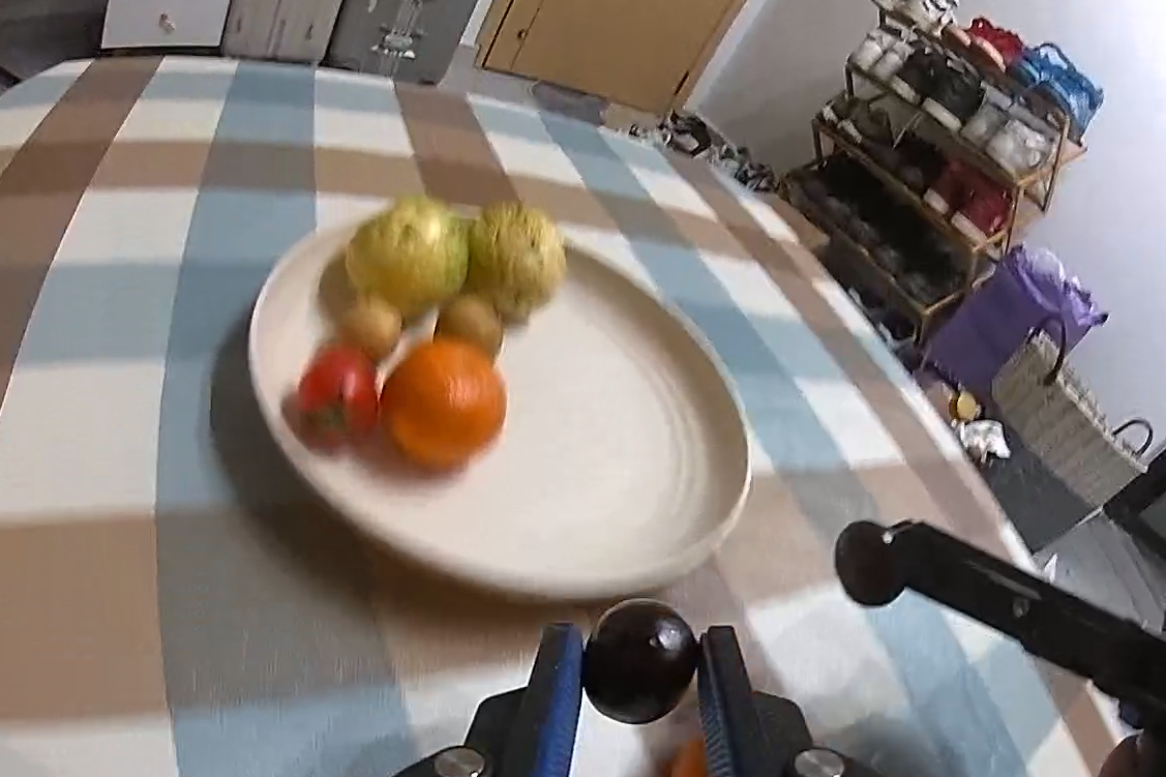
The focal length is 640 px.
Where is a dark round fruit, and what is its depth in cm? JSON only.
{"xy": [641, 654], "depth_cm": 12.4}
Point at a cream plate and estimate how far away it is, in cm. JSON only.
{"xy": [613, 481], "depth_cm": 24.6}
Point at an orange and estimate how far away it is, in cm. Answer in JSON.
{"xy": [446, 392], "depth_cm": 18.8}
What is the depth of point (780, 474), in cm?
30.7
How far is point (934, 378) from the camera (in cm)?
98.8
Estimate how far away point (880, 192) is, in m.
1.681
